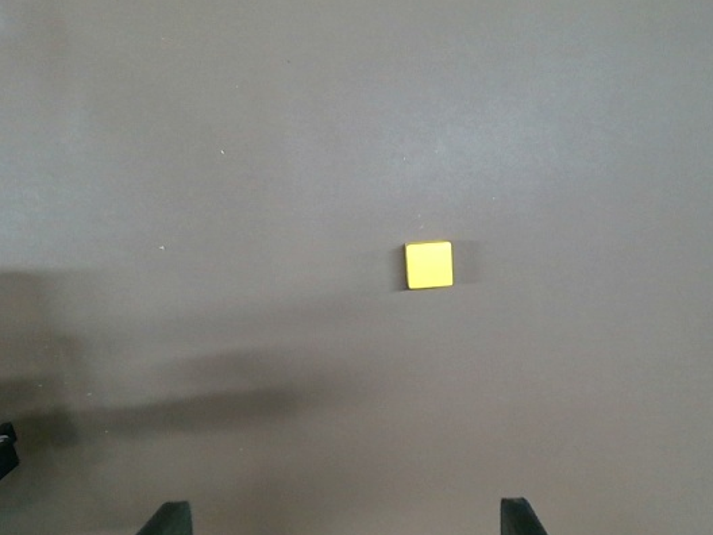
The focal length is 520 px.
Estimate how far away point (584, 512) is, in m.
0.702
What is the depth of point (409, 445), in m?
0.687
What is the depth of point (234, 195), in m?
0.628
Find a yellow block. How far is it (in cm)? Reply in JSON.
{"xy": [427, 258], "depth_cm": 59.7}
